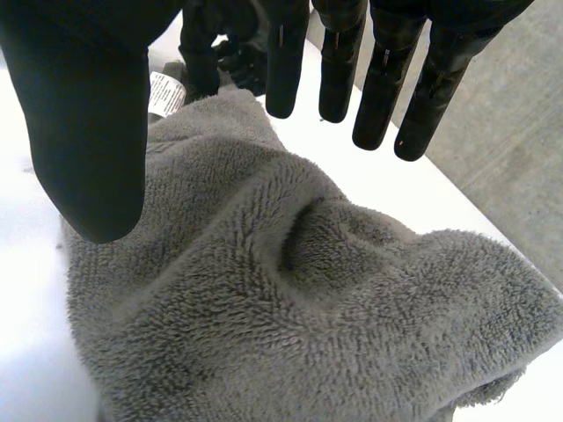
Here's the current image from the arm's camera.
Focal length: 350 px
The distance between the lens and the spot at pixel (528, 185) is 23.5 inches.
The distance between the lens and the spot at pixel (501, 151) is 24.5 inches.
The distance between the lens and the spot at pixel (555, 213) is 22.6 inches.
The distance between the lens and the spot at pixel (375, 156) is 21.6 inches.
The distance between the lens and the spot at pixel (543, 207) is 23.0 inches.
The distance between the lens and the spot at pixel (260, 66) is 14.4 inches.
